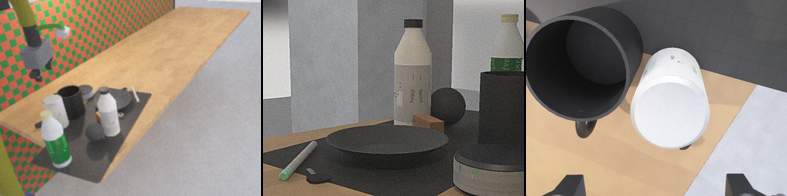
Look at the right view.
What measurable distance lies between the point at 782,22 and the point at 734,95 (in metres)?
0.10

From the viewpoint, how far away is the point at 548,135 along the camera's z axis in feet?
1.31

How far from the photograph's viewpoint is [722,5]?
0.33 m

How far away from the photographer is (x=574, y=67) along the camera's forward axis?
360 mm

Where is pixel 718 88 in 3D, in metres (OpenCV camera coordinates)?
(0.075, -0.012, 0.361)

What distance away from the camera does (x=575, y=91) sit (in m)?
0.32

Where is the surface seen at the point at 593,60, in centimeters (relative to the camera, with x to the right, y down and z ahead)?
(-7.3, -4.4, 35.5)

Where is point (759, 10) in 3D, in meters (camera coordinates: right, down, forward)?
(0.112, -0.095, 0.327)

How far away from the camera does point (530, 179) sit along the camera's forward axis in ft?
1.40

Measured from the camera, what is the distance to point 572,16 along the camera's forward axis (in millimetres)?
240

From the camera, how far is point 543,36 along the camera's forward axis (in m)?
0.28

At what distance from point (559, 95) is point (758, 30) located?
0.22 metres

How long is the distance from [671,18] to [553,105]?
0.517 ft

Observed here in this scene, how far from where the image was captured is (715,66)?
0.35 m

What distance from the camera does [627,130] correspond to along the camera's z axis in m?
0.39
